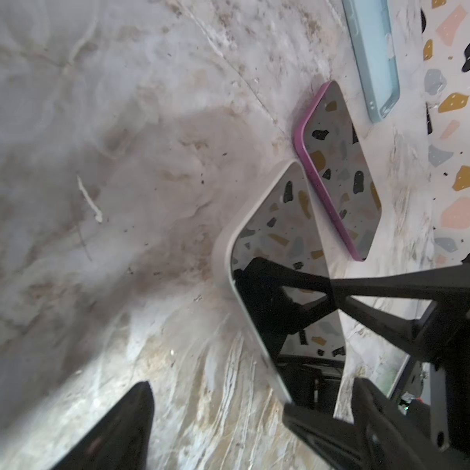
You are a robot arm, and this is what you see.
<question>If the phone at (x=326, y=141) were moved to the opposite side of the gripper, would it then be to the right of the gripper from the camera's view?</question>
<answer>no</answer>
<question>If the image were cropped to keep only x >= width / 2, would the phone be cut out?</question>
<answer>no</answer>
